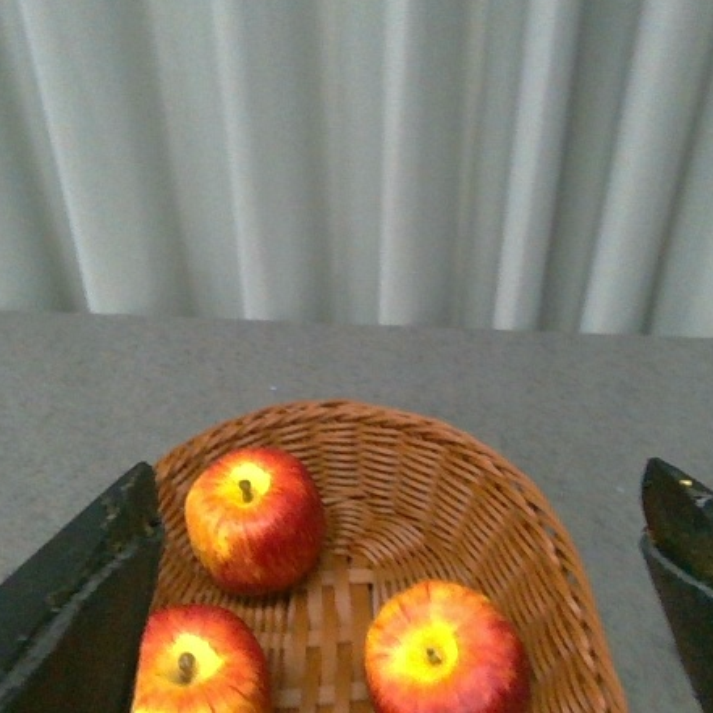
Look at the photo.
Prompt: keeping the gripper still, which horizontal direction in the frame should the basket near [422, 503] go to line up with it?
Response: left

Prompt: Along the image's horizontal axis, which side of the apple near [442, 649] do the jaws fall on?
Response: left

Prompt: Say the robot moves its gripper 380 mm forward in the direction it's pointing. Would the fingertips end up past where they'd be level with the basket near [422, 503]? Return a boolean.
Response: true

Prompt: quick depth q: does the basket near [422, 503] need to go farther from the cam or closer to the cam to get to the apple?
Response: closer

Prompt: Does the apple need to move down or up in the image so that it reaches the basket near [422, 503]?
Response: up

